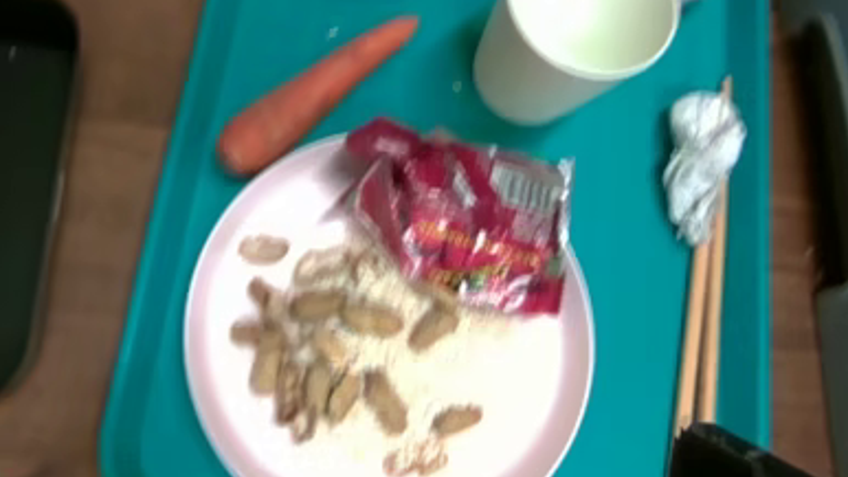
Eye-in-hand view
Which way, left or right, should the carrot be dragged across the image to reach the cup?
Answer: right
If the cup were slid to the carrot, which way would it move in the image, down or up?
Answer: down
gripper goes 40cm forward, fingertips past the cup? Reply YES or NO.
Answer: YES
